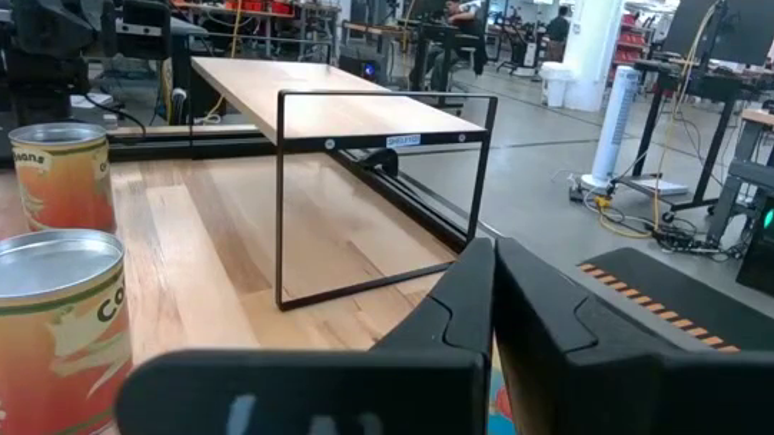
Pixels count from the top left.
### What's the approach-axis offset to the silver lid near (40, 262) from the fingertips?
~110 millimetres

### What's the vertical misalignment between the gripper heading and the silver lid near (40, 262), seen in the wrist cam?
Down 68 millimetres

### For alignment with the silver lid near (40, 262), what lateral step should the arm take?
Left 222 millimetres

